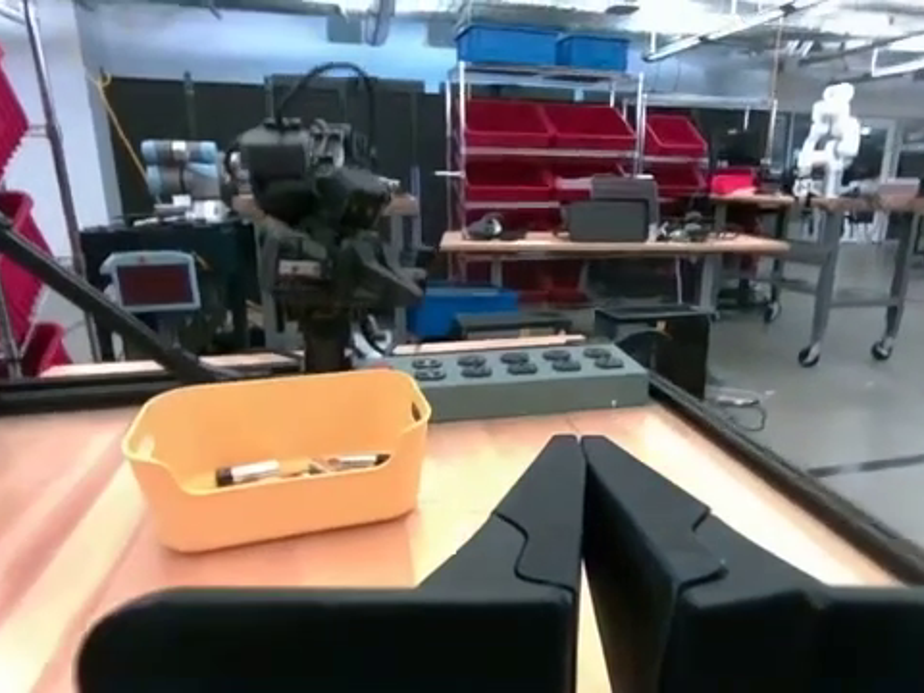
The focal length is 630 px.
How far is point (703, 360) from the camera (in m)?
2.560
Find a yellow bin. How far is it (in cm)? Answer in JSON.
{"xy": [307, 416], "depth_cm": 53.2}
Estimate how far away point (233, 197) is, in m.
2.350
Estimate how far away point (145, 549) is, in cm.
42.7
